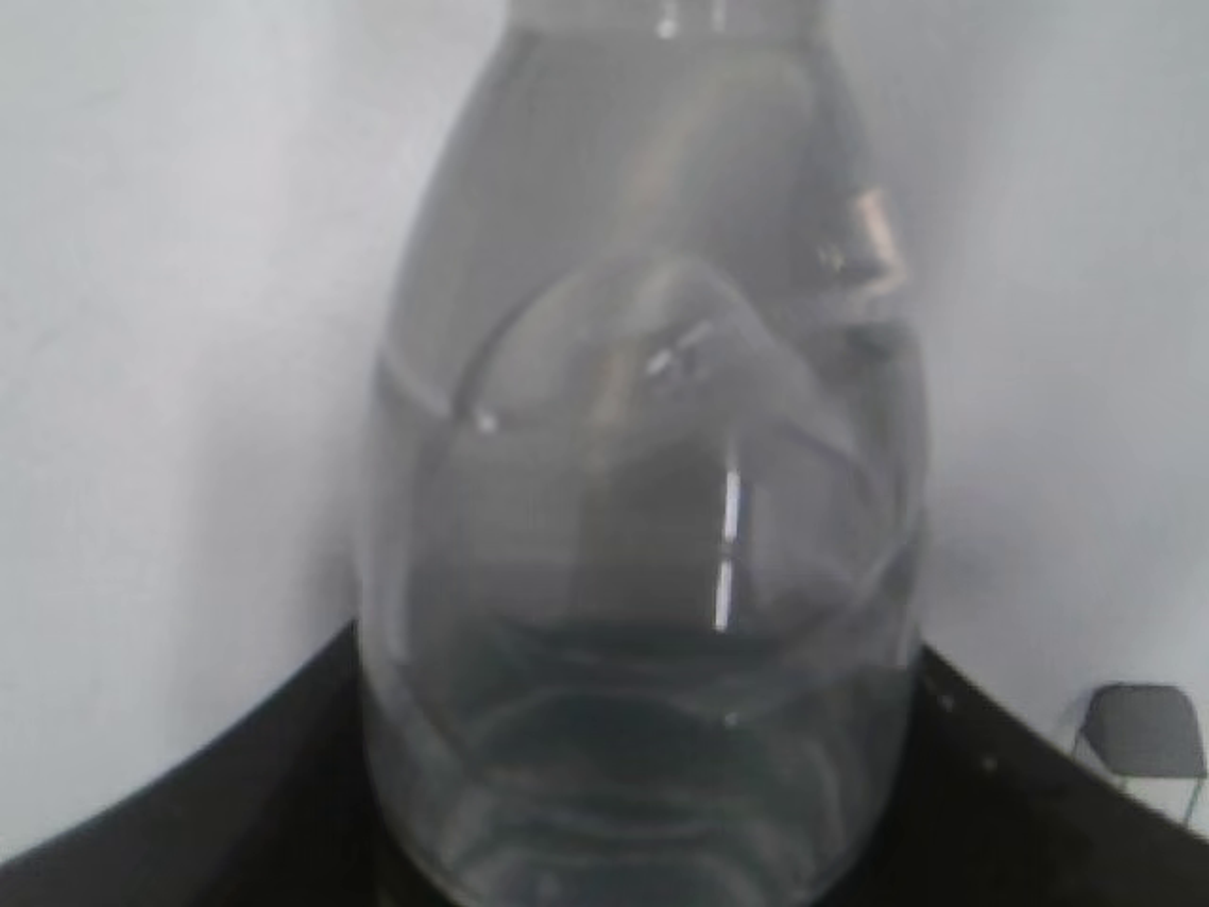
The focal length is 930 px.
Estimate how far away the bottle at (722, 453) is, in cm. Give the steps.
Real span ≈ 7.6 cm
Endpoints: (369, 453), (926, 453)
Span in the image = 926 - 369 = 557 px
Depth = focal length · real span / span in the image = 930 · 7.6 / 557 = 12.7 cm
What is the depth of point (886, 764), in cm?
9.7
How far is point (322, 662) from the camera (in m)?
0.099
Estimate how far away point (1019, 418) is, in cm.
12.7
